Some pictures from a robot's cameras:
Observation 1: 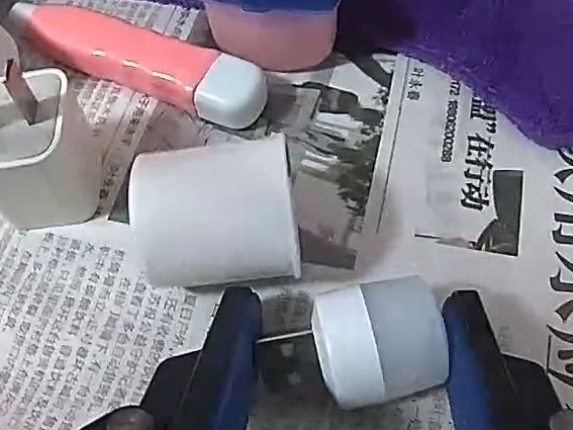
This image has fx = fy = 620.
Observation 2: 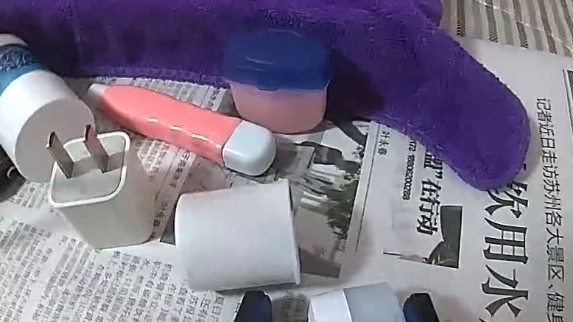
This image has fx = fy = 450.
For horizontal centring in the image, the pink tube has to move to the right.
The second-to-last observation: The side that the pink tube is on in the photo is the left.
